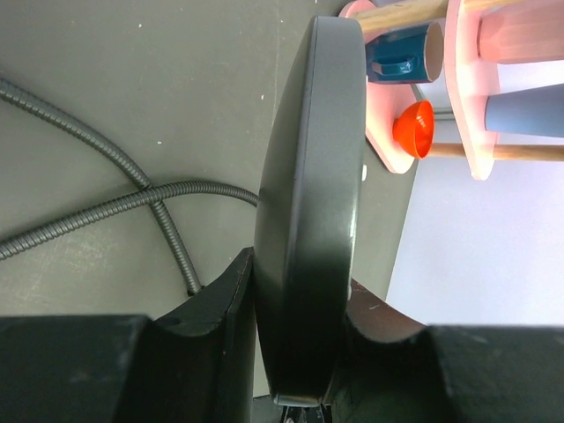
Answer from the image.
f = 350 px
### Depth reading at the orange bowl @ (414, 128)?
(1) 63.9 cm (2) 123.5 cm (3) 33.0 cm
1

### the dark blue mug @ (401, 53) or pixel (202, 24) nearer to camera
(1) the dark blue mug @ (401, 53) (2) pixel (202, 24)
2

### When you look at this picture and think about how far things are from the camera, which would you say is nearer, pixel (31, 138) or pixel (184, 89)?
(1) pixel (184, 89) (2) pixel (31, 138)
2

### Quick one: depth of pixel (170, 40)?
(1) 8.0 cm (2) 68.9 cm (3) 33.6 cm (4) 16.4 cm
3

